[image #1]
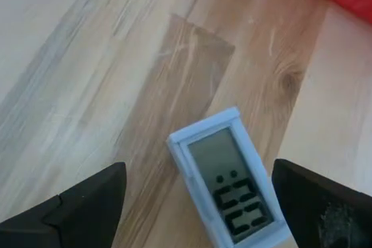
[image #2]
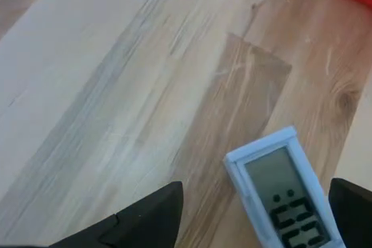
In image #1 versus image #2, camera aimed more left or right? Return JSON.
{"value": "right"}

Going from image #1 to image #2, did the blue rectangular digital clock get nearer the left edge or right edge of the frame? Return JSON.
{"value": "right edge"}

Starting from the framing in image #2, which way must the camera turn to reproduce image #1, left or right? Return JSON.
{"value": "right"}

